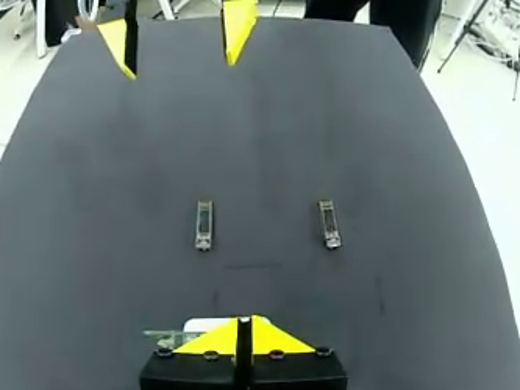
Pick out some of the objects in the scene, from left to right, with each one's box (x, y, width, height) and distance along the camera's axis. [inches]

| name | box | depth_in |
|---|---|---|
| small metal connector | [195, 200, 19, 51] | 13.9 |
| small metal connector | [317, 200, 25, 50] | 13.4 |

